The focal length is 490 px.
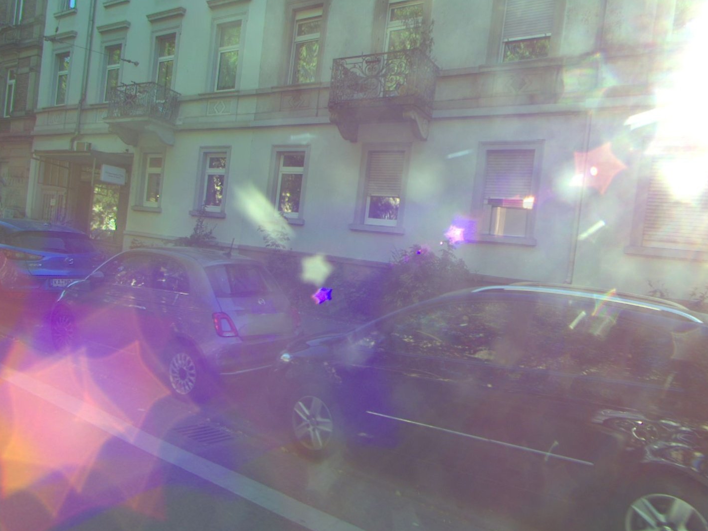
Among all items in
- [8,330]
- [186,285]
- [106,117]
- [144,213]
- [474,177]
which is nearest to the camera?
[186,285]

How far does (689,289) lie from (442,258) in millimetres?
4459

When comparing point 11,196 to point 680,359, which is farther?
point 11,196

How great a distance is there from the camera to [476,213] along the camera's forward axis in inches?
402

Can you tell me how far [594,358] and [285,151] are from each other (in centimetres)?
1118

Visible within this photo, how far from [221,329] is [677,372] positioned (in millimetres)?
3977

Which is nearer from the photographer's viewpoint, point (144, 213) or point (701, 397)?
point (701, 397)

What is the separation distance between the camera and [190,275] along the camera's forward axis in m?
5.39

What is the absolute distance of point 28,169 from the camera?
20297 mm

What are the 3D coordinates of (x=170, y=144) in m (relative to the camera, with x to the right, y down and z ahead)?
(-5.67, -3.60, 15.48)

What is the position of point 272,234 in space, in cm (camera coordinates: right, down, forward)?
(-217, -78, 1320)

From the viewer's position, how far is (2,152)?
21.3 meters

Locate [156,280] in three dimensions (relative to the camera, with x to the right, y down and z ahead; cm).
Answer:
(-223, 16, 562)

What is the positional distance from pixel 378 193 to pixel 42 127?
607 inches

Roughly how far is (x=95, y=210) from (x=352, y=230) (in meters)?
11.7

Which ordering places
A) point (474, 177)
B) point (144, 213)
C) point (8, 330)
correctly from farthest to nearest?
1. point (144, 213)
2. point (474, 177)
3. point (8, 330)

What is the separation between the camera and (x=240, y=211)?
45.7ft

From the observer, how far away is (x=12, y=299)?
7515mm

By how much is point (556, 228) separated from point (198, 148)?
34.8ft

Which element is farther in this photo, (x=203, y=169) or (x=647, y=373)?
(x=203, y=169)

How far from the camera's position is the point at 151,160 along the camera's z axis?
16.7 metres

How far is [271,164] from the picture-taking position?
13.4m

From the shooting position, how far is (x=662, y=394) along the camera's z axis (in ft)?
9.45
